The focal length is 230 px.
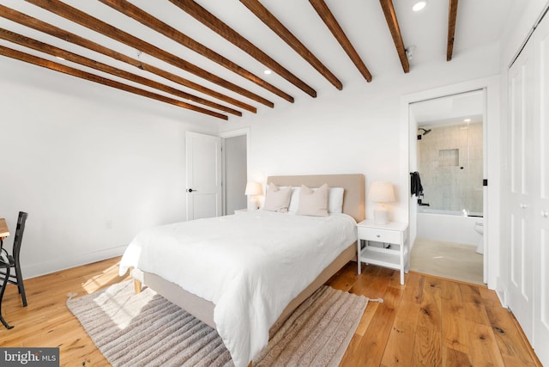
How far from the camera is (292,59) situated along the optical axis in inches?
102

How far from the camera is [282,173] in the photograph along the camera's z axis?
13.1 ft

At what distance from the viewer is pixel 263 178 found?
14.0 ft

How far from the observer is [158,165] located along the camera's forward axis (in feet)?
13.2

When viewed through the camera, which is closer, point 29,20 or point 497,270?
point 29,20

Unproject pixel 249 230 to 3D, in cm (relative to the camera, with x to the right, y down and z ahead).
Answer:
(-24, 44, 212)

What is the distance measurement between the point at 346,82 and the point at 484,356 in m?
3.15

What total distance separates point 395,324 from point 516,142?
173cm

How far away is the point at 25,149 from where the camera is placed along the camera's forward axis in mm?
2701

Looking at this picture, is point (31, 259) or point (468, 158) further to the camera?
point (468, 158)

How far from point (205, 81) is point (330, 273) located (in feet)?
9.37

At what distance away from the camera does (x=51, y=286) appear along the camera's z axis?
2.48m

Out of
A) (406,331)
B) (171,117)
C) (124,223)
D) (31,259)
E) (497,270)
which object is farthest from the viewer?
(171,117)

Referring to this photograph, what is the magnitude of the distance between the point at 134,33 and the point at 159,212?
2.84 metres

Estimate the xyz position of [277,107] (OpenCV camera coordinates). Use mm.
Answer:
(54, -1363, 4066)

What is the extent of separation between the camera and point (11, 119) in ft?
8.61

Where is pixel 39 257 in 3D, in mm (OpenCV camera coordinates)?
(-2877, 905, 2793)

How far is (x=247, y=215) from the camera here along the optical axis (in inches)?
120

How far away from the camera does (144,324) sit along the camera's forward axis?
1786 millimetres

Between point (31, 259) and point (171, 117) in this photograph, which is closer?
point (31, 259)

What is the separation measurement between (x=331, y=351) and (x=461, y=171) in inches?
211

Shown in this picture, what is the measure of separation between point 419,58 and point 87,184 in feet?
14.9

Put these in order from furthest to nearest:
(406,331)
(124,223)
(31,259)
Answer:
(124,223), (31,259), (406,331)
